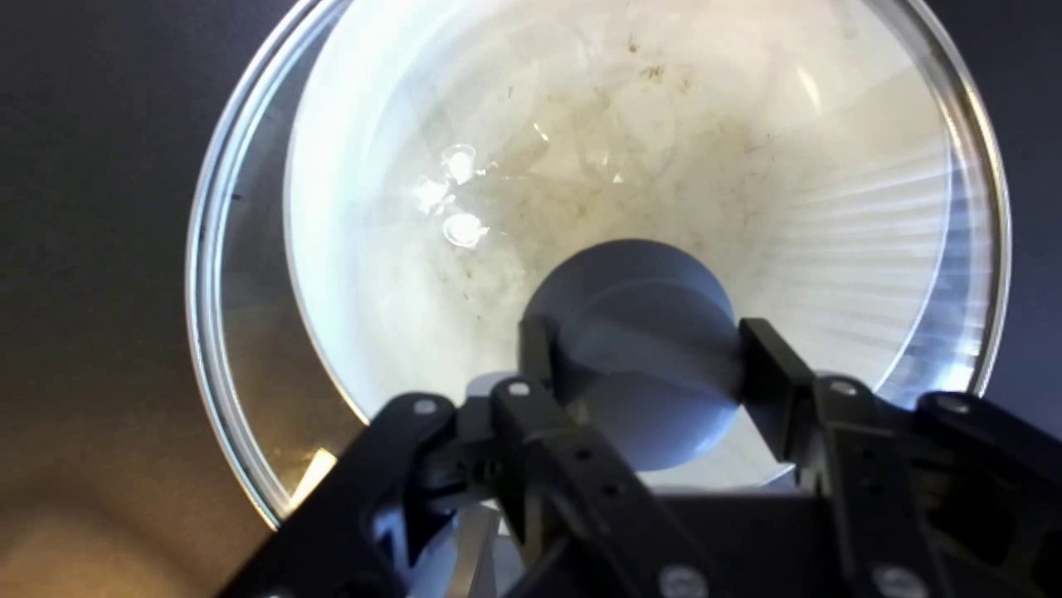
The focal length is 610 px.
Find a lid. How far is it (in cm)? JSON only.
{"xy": [459, 138], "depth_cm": 29.4}
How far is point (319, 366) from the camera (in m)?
0.326
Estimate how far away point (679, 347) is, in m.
0.160
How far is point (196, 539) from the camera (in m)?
0.352
